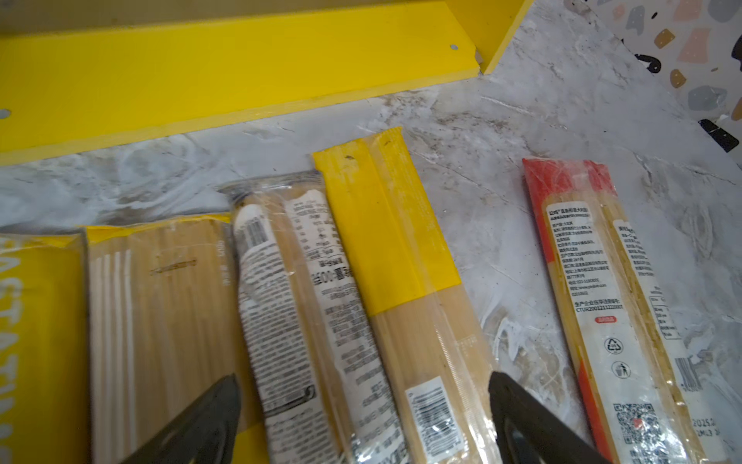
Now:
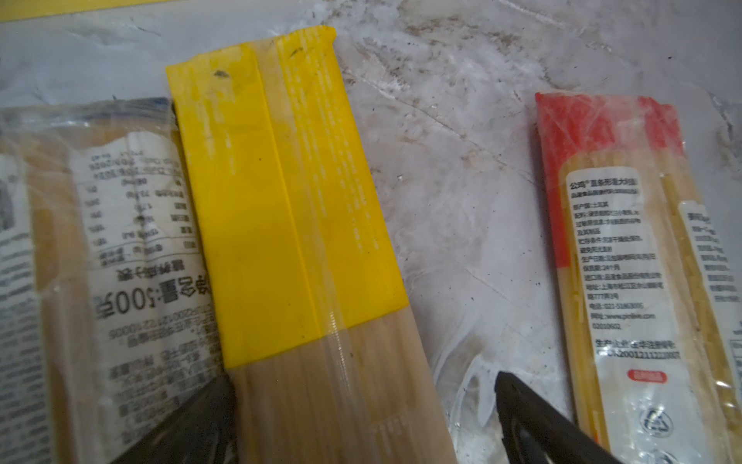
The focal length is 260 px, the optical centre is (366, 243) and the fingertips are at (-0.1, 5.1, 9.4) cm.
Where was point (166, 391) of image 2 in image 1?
[348, 324]
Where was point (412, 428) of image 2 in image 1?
[476, 344]
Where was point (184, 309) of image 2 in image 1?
[347, 283]
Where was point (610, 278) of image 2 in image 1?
[578, 266]
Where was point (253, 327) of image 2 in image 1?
[385, 291]
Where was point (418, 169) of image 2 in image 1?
[455, 206]
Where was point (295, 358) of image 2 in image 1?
[410, 307]
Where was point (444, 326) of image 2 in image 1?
[482, 300]
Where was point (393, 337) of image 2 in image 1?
[459, 298]
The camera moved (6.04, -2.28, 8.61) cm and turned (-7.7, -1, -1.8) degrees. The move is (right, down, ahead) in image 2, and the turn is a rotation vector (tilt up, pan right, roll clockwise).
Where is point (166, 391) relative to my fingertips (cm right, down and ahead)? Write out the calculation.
Match in image 1: (348, 324)
Lens distortion: small
Corrected for the turn = (348, 324) rotated by (7.7, 1, 1.8) degrees = (351, 286)
Shift in x = 351 - 166 = 185 px
Pixels from centre = 351 - 366 = -15 px
Depth = (focal length · move right - pixels from centre · move ahead) / shift = (260 · 6.04 - (-15) · 8.61) / 185 = (1570.4 - (-129.15)) / 185 = 1699.55 / 185 = 9.2 cm
Right of the camera ≈ -7.1 cm
Down from the camera ≈ 4.8 cm
From the fingertips = (right, down, depth) - fingertips = (-7.1, 4.8, 9.2) - (-0.1, 5.1, 9.4) = (-7.0, -0.3, -0.2) cm
Would the fingertips close on that exact spot? no
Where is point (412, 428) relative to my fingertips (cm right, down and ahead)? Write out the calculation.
Match in image 1: (476, 344)
Lens distortion: small
Corrected for the turn = (476, 344) rotated by (7.7, 1, 1.8) degrees = (474, 309)
Shift in y = 309 - 428 = -119 px
Pixels from centre = 309 - 243 = 66 px
Depth = (focal length · move down - pixels from centre · move ahead) / shift = (260 · (-2.28) - 66 · 8.61) / (-119) = (-592.8 - 568.26) / (-119) = -1161.06 / (-119) = 9.8 cm
Right of the camera ≈ 1.7 cm
Down from the camera ≈ 6.4 cm
From the fingertips = (right, down, depth) - fingertips = (1.7, 6.4, 9.8) - (-0.1, 5.1, 9.4) = (1.8, 1.3, 0.4) cm
Would the fingertips close on that exact spot? maybe
